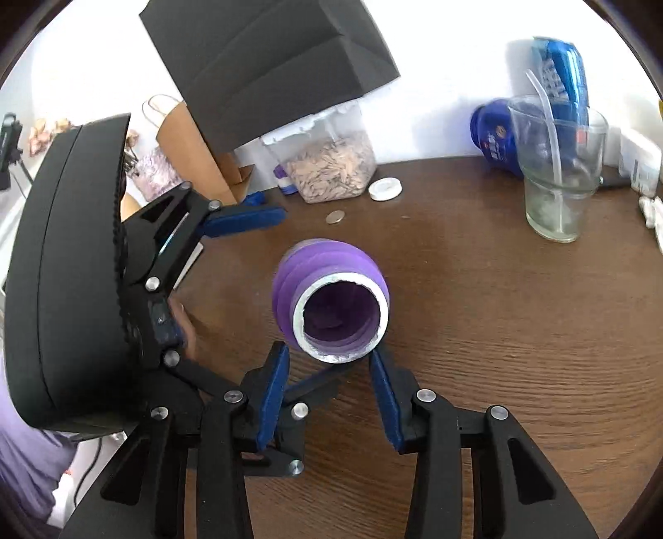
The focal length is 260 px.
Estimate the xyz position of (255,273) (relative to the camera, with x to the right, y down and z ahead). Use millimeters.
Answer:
(-86, -9, 292)

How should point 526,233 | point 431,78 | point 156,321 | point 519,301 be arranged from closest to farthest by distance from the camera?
point 156,321 → point 519,301 → point 526,233 → point 431,78

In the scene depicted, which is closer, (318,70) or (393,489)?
(393,489)

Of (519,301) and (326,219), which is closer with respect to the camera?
(519,301)

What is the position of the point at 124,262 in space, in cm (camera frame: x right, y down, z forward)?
(-9.9, -0.9, 9.4)

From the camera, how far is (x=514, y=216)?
180mm

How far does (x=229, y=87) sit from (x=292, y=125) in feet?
0.300

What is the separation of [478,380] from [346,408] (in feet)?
0.270

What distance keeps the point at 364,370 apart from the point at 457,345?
0.062 m

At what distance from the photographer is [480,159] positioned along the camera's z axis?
25.8cm

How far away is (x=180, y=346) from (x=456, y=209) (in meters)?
0.246

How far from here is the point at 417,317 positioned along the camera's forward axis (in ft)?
0.548

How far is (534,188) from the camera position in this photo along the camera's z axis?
0.144 metres

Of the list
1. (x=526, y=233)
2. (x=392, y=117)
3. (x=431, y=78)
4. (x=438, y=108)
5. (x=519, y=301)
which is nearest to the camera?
(x=519, y=301)

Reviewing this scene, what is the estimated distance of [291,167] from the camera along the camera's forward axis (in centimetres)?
30.4

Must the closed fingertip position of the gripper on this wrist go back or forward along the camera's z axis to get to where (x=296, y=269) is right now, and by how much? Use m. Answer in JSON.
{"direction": "back", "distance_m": 0.027}

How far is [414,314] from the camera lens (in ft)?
0.555

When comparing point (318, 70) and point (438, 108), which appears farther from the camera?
point (438, 108)

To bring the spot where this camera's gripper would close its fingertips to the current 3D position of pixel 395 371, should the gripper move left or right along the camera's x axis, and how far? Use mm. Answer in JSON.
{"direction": "right", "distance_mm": 24}

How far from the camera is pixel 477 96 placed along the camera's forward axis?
20.7 cm

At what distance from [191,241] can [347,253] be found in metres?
0.083

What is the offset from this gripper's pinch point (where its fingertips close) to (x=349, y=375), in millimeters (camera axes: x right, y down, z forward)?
(13, 26, 31)

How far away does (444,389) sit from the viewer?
12.7 centimetres

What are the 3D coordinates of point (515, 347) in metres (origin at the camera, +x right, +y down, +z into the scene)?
(0.113, 0.040, 0.120)

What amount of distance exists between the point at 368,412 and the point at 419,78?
34.7 centimetres

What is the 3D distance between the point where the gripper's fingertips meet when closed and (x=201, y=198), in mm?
117

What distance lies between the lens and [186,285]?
365 millimetres
